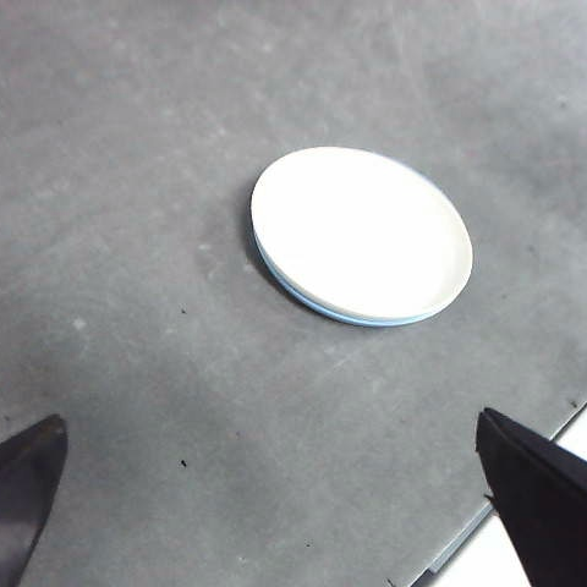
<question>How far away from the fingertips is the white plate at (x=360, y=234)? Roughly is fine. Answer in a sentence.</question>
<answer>Measured at the fingertips, my distance to the white plate at (x=360, y=234) is 41 cm.</answer>
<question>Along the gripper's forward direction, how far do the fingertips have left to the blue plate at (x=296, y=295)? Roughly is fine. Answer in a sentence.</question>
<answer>The along-axis distance from the fingertips to the blue plate at (x=296, y=295) works out to 33 cm.</answer>
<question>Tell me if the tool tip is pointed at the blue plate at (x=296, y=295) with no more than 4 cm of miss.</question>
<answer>No</answer>
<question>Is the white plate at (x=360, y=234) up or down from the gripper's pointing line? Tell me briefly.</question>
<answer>It's down.</answer>
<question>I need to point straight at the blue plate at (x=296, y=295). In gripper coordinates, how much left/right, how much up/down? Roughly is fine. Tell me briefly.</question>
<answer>Shift 2 cm to the right and 9 cm down.</answer>
